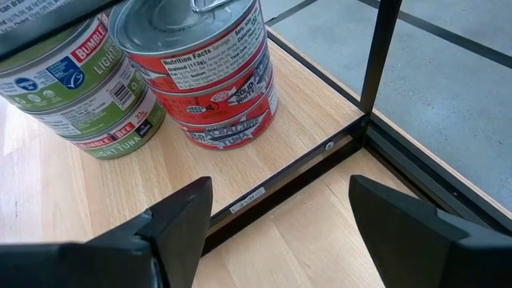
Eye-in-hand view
Right or left: which way to slide the gripper toward the red can at (209,107)?
The red can at (209,107)? left.

how much do i slide the jaws over and up or down so they're lined up on the tin at (193,45)
Approximately 2 inches left and 2 inches up.

What's the lateral misalignment of the green-labelled can at (118,141) relative to the jaws?
Roughly 5 inches left.

Is the gripper to the left of the red-labelled tuna can at (226,135) in the image? Answer yes or no.
no

